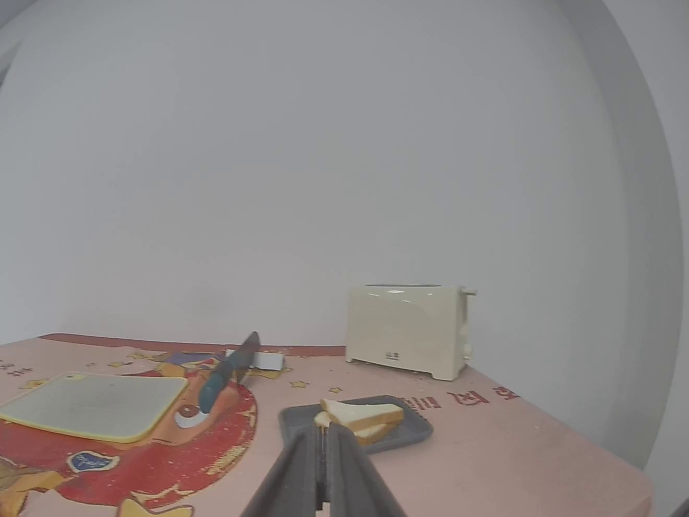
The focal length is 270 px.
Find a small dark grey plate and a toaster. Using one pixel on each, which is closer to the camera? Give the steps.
Small dark grey plate: at (296, 418), depth ≈ 31.1 cm
Toaster: at (411, 326), depth ≈ 46.6 cm
Depths: 31.1 < 46.6
Answer: small dark grey plate
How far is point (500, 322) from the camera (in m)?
0.686
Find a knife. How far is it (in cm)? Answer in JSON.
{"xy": [240, 360], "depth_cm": 40.0}
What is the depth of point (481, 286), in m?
0.684
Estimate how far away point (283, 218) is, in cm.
67.7
